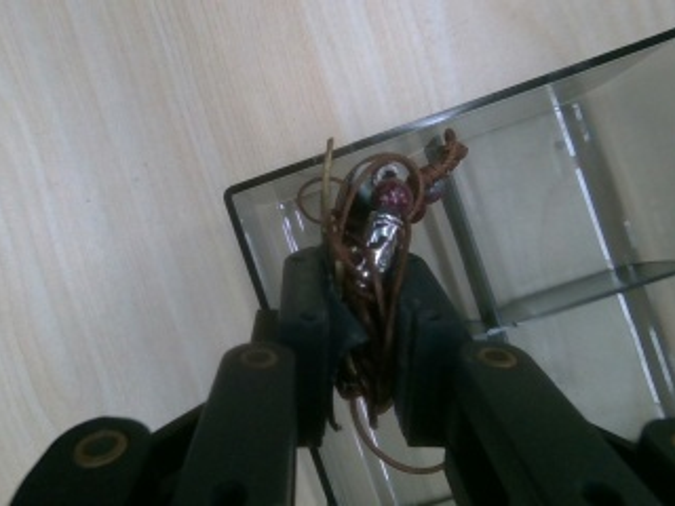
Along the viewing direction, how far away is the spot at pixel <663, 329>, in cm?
16.7 cm
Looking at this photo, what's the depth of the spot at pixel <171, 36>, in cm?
16.3 cm
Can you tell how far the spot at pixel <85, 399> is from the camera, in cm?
16.8 cm
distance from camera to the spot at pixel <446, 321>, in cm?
7.6 cm
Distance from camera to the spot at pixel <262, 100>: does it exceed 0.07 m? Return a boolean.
True
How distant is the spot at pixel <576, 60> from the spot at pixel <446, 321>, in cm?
13.4 cm
